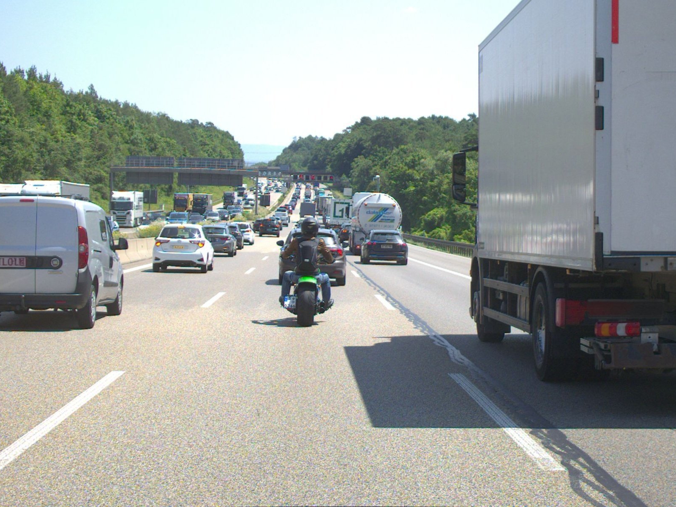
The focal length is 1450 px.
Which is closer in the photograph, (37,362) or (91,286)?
(37,362)

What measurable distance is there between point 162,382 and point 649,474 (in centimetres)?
602

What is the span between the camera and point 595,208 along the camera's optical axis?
11.9 m

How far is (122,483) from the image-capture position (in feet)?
27.8

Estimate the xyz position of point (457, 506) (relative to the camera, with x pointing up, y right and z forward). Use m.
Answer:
(-1.37, 0.65, 7.89)

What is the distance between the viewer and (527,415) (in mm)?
11781

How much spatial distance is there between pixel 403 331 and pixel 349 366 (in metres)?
5.20

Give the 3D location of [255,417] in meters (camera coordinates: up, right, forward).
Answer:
(-1.29, -0.66, 11.53)

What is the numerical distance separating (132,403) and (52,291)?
7.86 m

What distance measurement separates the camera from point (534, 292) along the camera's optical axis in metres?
15.8

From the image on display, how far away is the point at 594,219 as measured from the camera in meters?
11.9

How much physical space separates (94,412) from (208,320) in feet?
35.9

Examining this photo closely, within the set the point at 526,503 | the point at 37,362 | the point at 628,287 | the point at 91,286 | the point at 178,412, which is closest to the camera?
the point at 526,503

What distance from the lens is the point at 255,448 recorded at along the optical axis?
9.93 meters

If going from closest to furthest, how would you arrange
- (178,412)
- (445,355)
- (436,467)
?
(436,467)
(178,412)
(445,355)

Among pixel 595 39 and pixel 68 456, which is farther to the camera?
pixel 595 39

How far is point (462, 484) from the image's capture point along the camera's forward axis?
8.56 m

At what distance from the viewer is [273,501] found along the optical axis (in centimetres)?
798

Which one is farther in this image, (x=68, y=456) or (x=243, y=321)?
(x=243, y=321)

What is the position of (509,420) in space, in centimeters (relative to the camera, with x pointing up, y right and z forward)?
(-131, 135, 1143)

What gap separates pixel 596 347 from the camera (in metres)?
13.2

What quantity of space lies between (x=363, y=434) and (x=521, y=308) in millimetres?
7441

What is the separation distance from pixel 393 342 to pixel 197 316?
5.26 m
